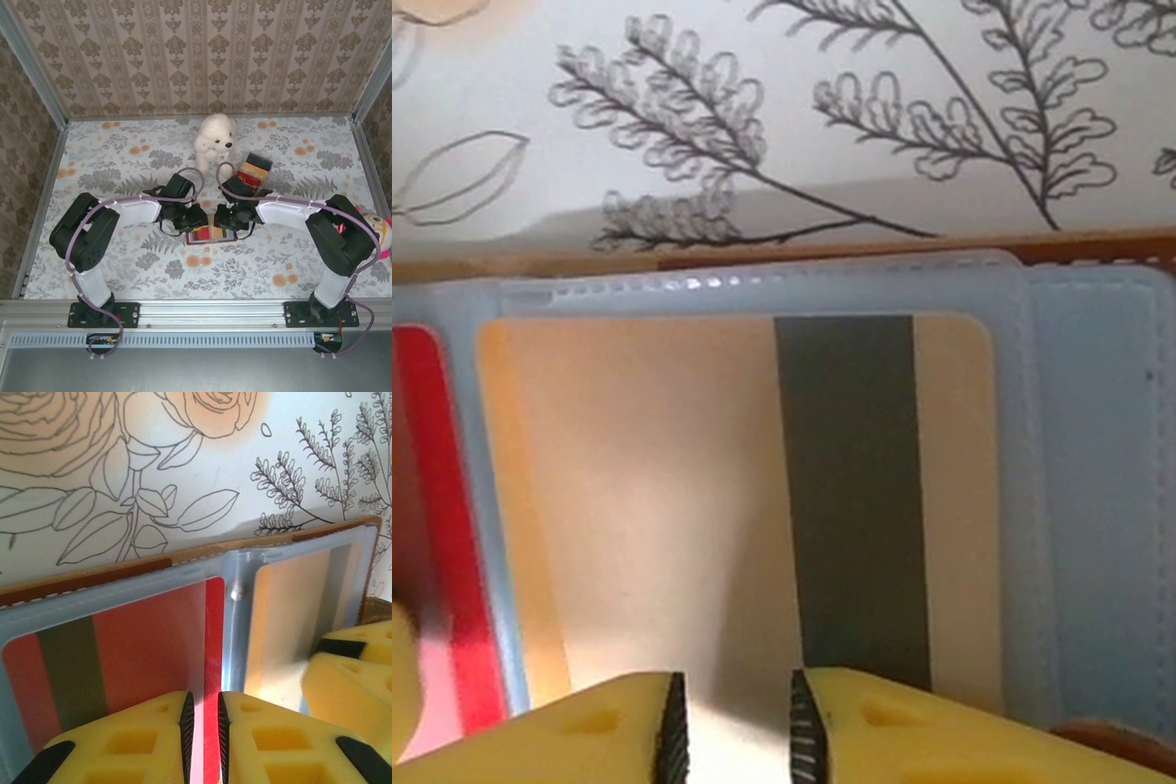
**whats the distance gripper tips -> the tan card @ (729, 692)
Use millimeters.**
5 mm.

